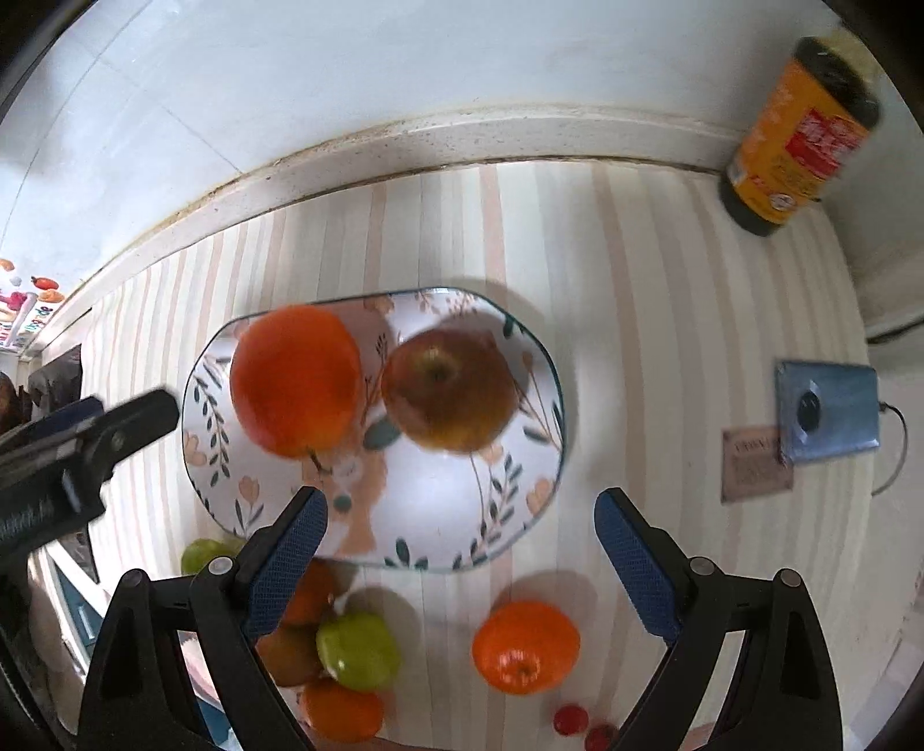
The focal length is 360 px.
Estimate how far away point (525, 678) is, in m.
0.145
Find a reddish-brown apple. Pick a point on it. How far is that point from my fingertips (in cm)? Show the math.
Where the fingertips would meet: at (462, 491), depth ≈ 12.9 cm
Reddish-brown apple: at (447, 390), depth ≈ 15.0 cm
Ahead = object depth − fingertip depth = 15.0 − 12.9 = 2.1 cm
Right of the fingertips ≈ -0.6 cm
Down from the fingertips ≈ -3.8 cm
Total distance = √(ahead² + right² + down²) = √(2.1² + (-0.6)² + (-3.8)²) = 4.4 cm
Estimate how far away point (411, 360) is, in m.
0.154
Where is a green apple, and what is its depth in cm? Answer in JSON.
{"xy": [358, 650], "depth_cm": 16.5}
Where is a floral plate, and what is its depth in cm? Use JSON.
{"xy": [520, 509], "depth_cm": 17.8}
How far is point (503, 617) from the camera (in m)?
0.168
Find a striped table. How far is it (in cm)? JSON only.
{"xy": [635, 288], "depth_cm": 20.0}
